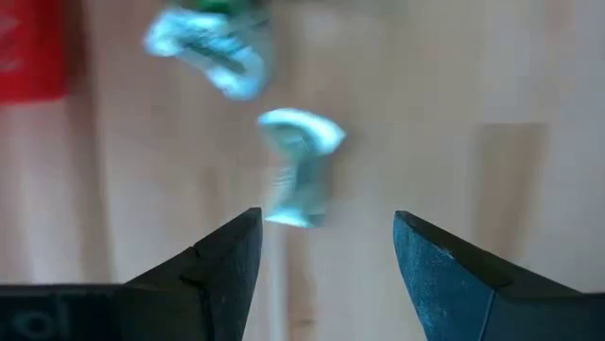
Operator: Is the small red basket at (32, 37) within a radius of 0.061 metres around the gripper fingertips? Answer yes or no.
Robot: No
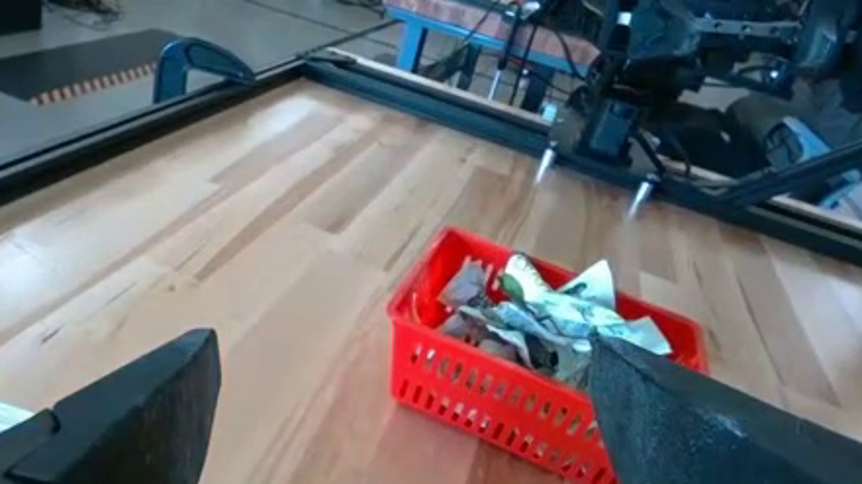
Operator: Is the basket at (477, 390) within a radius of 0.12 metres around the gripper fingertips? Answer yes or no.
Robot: No
